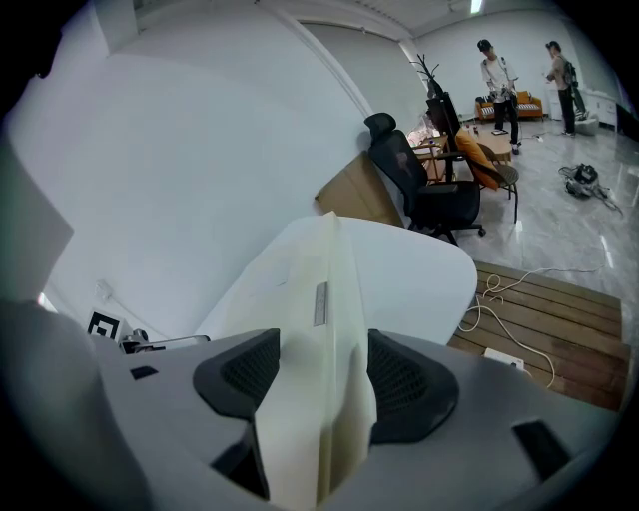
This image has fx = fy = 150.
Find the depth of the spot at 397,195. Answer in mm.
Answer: 1162 mm
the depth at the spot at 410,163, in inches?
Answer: 36.9 in
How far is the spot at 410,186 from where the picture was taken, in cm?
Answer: 92.9 cm
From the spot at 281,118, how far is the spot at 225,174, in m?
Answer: 0.414 m
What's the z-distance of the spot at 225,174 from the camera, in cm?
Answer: 53.6 cm
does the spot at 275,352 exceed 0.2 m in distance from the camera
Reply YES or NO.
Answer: NO
